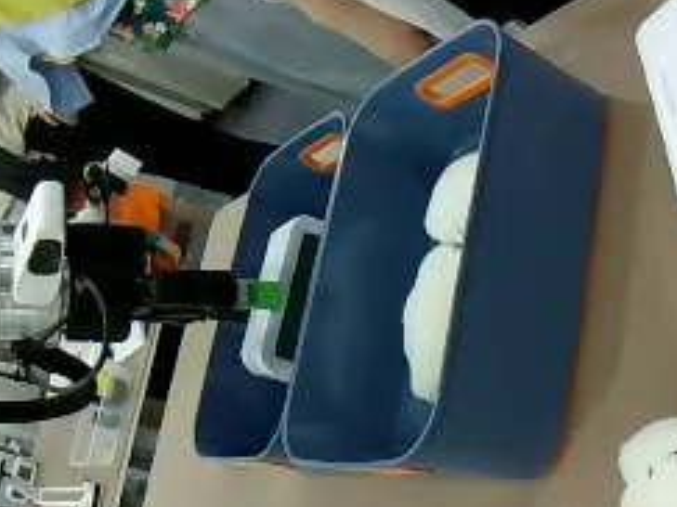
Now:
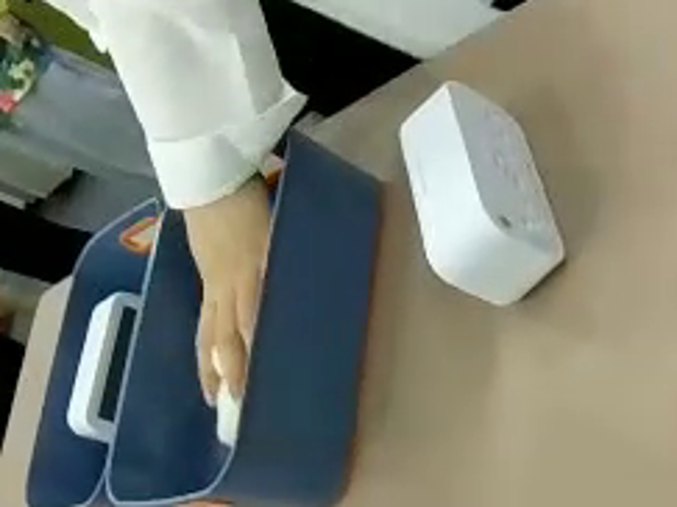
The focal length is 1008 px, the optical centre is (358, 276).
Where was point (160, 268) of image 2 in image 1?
[346, 190]
